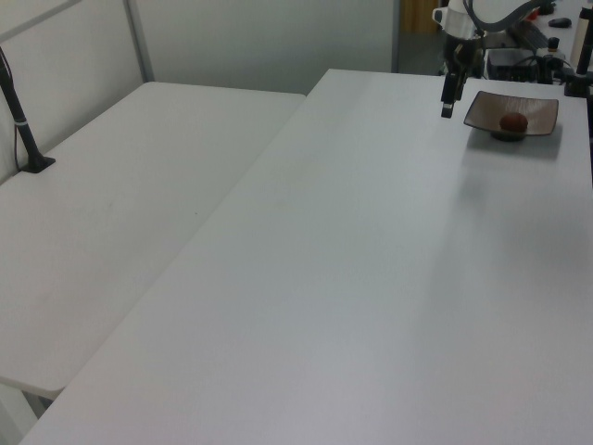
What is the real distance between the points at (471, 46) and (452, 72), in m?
0.06
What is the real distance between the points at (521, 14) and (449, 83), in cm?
22.3
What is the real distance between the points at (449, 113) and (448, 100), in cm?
4.1
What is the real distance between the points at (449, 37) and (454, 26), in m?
0.04
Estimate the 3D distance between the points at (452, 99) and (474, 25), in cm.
14.9
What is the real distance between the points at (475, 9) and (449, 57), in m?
0.18
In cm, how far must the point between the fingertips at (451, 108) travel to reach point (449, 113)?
5.8
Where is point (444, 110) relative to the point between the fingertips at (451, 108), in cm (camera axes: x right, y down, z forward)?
-2.9, 1.6, -4.9
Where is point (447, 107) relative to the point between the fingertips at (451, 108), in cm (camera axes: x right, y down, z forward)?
-2.5, 0.9, -5.5
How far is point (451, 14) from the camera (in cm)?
111.4
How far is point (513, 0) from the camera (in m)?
0.94
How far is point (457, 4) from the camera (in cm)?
109.6
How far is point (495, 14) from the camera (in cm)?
96.8
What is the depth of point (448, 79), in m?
1.15
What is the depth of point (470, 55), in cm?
114.4
